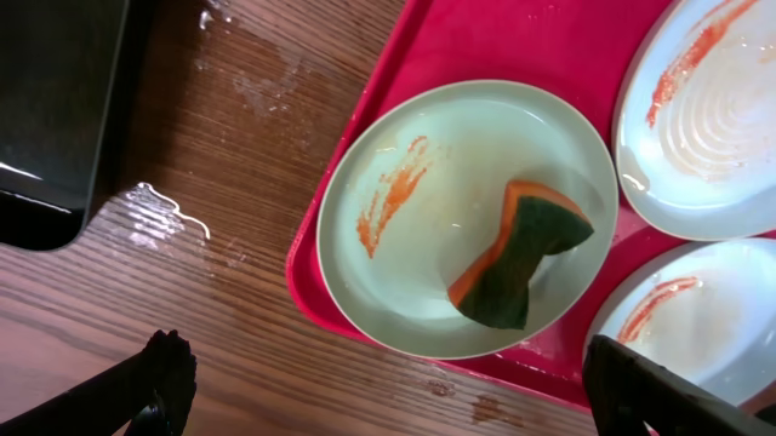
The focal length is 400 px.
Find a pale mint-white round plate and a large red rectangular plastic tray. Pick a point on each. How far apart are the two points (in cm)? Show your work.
Pale mint-white round plate: at (480, 133), depth ≈ 23.1 cm
Large red rectangular plastic tray: at (553, 44), depth ≈ 21.6 cm
Gap across the image ≈ 6.0 cm
Depth gap = 23.1 − 21.6 = 1.5 cm
Straight-line distance = √(gap across the image² + depth gap²) = √(6.0² + 1.5²) = 6.2 cm
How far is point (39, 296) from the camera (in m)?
0.246
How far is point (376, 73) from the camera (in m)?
0.199
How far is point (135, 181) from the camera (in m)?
0.223
